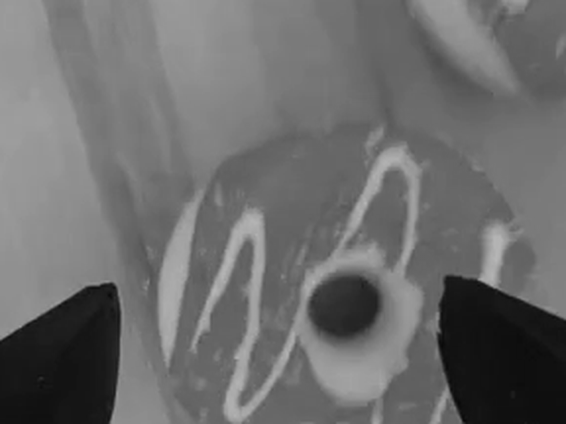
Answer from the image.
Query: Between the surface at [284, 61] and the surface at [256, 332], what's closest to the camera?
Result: The surface at [256, 332].
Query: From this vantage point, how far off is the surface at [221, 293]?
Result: 12.7 cm.
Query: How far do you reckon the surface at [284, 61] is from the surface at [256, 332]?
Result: 6.4 cm.
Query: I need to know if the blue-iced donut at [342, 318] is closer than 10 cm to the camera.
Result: Nope.
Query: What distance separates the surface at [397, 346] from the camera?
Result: 13.8 cm.
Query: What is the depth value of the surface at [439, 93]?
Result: 15.9 cm.
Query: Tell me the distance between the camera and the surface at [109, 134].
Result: 14.6 cm.
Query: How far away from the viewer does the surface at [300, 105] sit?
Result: 15.3 cm.
